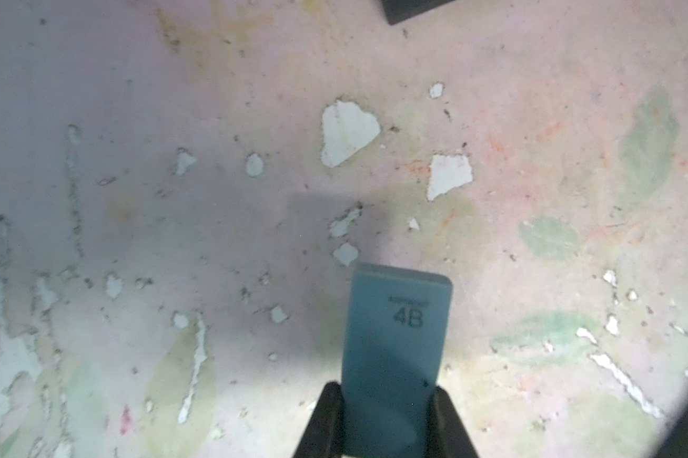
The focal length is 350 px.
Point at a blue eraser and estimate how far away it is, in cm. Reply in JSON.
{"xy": [400, 300], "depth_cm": 8.1}
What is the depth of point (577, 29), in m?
0.11
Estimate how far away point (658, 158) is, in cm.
11.0
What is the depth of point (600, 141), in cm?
11.0
